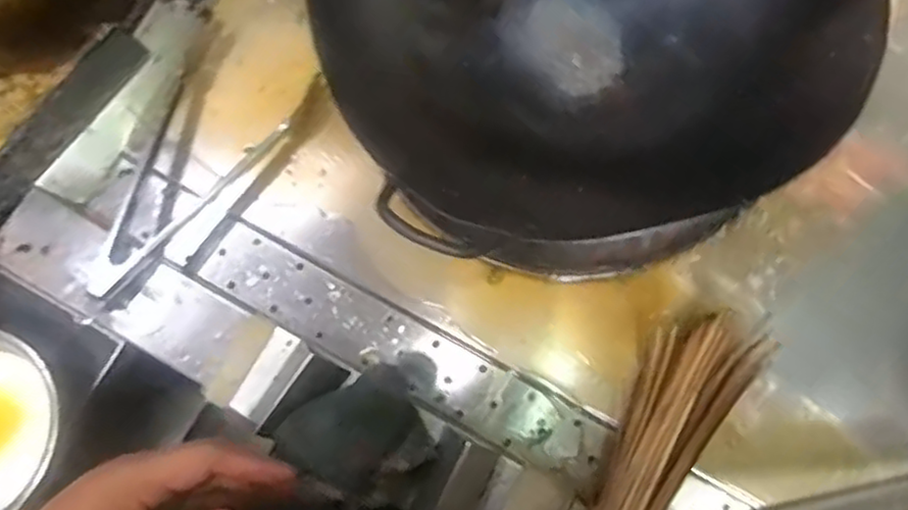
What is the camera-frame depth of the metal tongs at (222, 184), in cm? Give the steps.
Edges: (322, 80), (100, 308)
Actual span across the view ≈ 30.7 cm
Span in pixels = sqrt((322 - 100)^2 + (308 - 80)^2) = 318 px
Focal length ≈ 700 px
Distance = focal length * actual span / span in pixels = 700 * 30.7 / 318 = 67.6 cm
